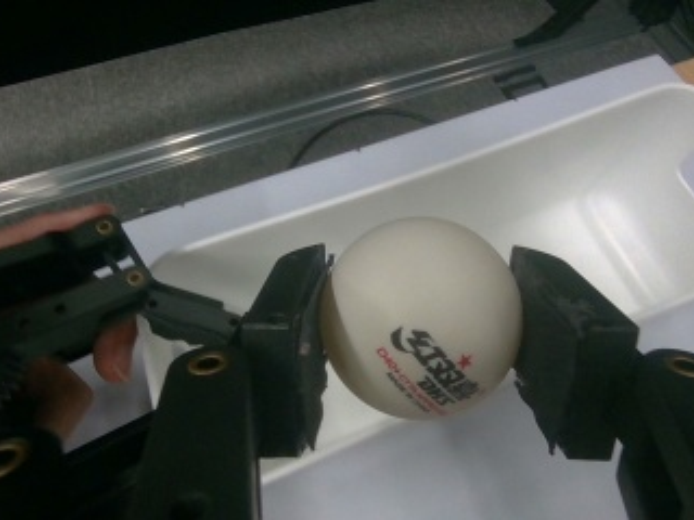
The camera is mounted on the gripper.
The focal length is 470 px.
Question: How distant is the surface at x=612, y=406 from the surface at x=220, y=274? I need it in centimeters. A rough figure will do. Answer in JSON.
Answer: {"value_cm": 18}

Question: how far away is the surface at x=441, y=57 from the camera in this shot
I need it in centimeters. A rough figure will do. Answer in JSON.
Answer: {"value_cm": 127}

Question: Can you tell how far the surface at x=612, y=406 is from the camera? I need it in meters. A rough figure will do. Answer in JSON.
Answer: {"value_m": 0.07}

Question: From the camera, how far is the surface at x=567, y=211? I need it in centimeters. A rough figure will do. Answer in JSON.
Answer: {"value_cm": 30}

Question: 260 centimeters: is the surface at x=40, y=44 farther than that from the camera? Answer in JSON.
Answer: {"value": false}

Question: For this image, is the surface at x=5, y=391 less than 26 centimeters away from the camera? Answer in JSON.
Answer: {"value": true}

